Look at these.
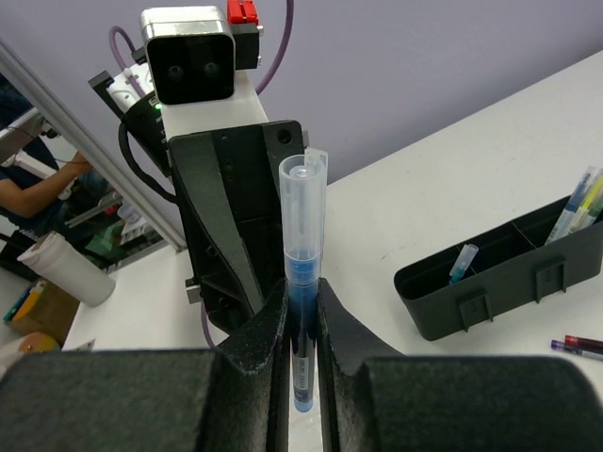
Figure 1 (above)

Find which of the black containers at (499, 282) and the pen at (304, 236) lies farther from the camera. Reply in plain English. In terms of distance to the camera, between the black containers at (499, 282) and the pen at (304, 236) the larger belongs to the black containers.
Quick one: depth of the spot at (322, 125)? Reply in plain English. The depth of the spot at (322, 125) is 77.3 cm.
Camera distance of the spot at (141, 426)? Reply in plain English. Measured from the camera, the spot at (141, 426) is 3.1 cm away.
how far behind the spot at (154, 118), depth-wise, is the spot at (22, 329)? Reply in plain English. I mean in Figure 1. How much farther the spot at (22, 329) is than the spot at (154, 118) from the camera: 181.8 cm.
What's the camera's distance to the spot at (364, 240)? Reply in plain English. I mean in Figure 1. The z-distance from the camera to the spot at (364, 240) is 65.4 cm.
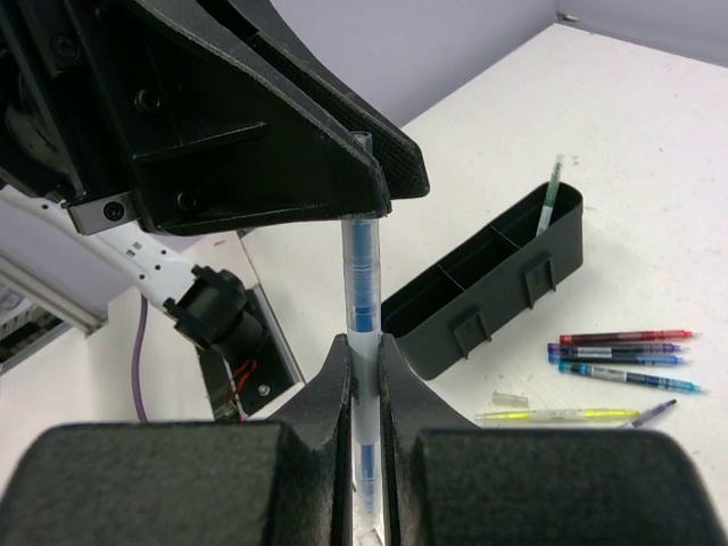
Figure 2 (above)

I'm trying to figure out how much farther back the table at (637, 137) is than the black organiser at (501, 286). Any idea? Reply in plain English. The depth of the table at (637, 137) minus the depth of the black organiser at (501, 286) comes out to 14.0 cm.
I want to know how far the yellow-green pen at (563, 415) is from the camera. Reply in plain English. The distance between the lens and the yellow-green pen at (563, 415) is 41.3 cm.
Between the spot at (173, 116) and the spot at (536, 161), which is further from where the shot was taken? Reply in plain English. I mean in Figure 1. As for the spot at (536, 161) and the spot at (173, 116), the farther away is the spot at (536, 161).
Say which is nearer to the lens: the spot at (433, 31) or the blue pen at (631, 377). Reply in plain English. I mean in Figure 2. Comparing how far the spot at (433, 31) and the blue pen at (631, 377) are from the camera, the nearer is the blue pen at (631, 377).
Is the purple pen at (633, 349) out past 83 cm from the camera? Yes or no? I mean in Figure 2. No
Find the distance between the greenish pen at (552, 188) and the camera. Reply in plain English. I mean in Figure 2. The greenish pen at (552, 188) appears at a camera distance of 45.6 cm.
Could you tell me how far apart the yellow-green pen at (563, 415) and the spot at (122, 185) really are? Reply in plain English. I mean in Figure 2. In the real scene, the yellow-green pen at (563, 415) and the spot at (122, 185) are separated by 40.6 cm, point to point.
